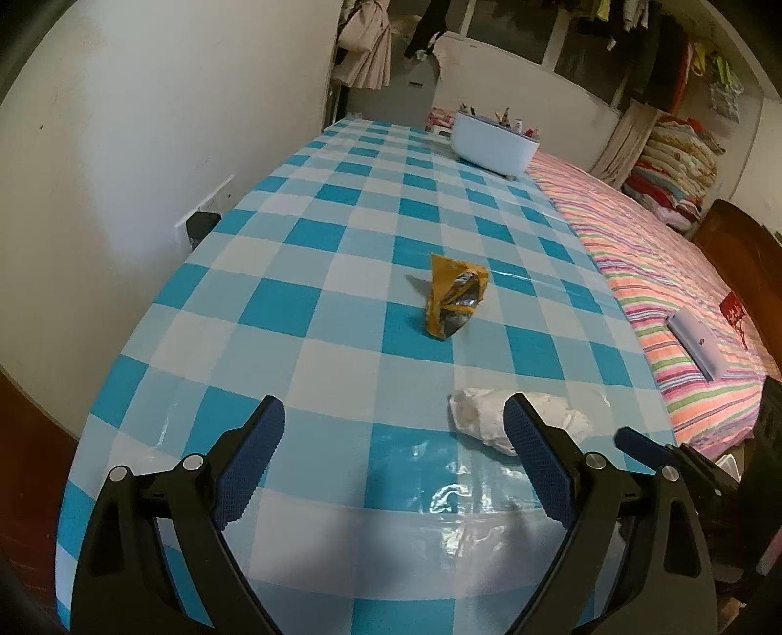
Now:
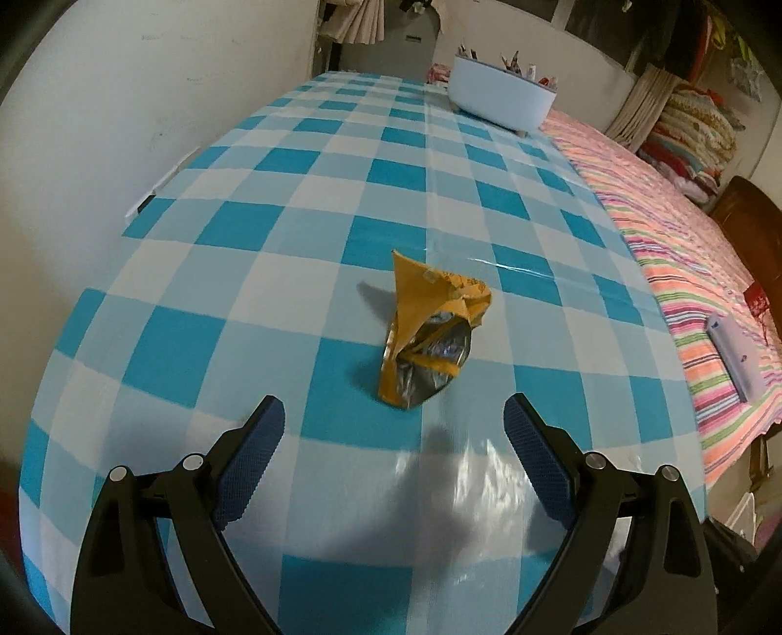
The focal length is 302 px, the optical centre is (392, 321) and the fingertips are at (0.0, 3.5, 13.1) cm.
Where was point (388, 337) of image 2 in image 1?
[428, 304]
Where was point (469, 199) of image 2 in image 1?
[470, 228]
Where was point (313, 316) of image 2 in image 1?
[380, 290]
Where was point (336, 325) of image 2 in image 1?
[395, 295]
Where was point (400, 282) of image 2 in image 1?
[434, 270]
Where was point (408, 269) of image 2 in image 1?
[440, 262]
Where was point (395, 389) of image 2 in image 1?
[437, 327]
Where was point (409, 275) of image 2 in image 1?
[440, 265]
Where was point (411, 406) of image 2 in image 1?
[446, 337]
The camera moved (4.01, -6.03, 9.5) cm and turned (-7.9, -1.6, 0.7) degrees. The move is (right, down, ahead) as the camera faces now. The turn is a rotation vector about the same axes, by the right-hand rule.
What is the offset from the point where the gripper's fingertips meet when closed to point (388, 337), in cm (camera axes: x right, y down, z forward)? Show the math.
Same point in image 1: (428, 304)
Lens distortion: small
With the camera's turn undone = (428, 304) rotated by (7.9, 1.6, -0.7) degrees = (437, 261)
Disparity in y = 261 - 337 = -76 px
Pixels from centre = 261 - 321 = -60 px
Depth = (focal length · move down - pixels from centre · move ahead) / disparity = (302 · (-6.03) - (-60) · 9.5) / (-76) = (-1821.06 - (-570)) / (-76) = -1251.06 / (-76) = 16.5 cm
Right of the camera = (x - centre x) · depth / focal length = (388 - 392) · 16.5 / 302 = -0.2 cm
Down from the camera = (y - centre y) · depth / focal length = (337 - 321) · 16.5 / 302 = 0.9 cm
From the fingertips = (right, down, depth) - fingertips = (-0.2, 0.9, 16.5) - (0.0, 3.5, 13.1) = (-0.2, -2.6, 3.4) cm
Would closing now pinch that exact spot? no
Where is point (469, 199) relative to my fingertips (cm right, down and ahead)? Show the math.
Same point in image 1: (470, 228)
Lens distortion: too large to triangulate
Depth by eye ≈ 26.8 cm
Right of the camera ≈ 7.4 cm
Down from the camera ≈ -11.8 cm
From the fingertips = (right, down, depth) - fingertips = (7.4, -11.8, 26.8) - (0.0, 3.5, 13.1) = (7.4, -15.3, 13.7) cm
Would closing now pinch that exact spot? no
